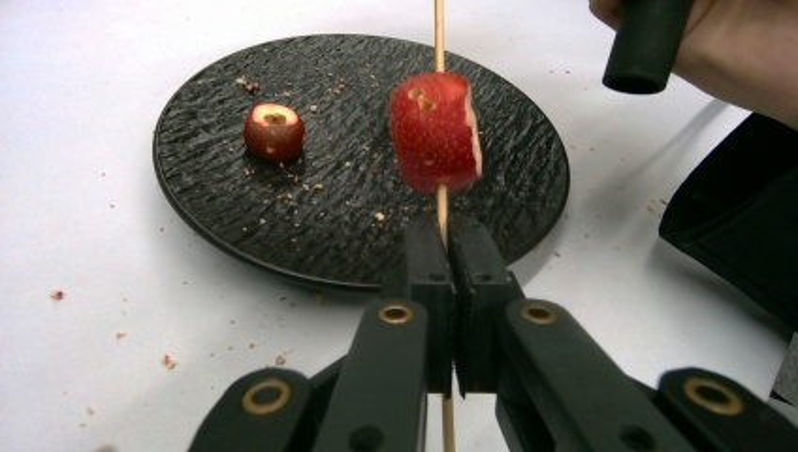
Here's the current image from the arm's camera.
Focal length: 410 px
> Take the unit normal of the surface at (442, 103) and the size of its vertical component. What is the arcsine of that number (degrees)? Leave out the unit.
55
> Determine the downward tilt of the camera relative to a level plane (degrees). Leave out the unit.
48
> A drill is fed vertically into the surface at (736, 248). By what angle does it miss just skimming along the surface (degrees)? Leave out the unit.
1
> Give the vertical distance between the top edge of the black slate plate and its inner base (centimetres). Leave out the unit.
1.4
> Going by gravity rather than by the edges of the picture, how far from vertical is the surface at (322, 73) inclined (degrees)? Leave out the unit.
78
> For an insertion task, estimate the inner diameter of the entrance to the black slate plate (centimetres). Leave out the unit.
19.2
